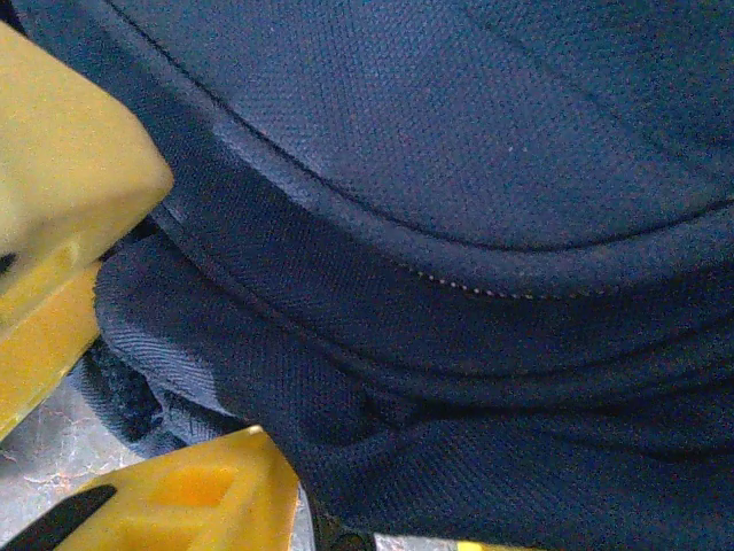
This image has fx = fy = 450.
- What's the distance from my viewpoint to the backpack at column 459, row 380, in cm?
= 7.4
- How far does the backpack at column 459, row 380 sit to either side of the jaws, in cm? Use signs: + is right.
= 1.4
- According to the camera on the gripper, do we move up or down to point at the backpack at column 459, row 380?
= up
